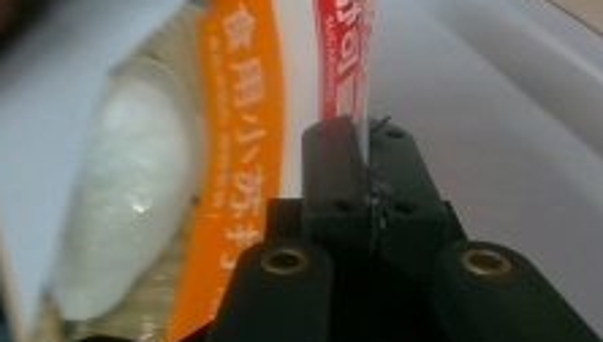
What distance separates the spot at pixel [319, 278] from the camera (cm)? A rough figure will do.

7 centimeters

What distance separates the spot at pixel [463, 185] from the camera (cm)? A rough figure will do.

20 centimeters

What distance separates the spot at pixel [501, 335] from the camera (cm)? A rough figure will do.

6 centimeters

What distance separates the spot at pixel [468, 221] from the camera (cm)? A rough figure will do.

19 centimeters

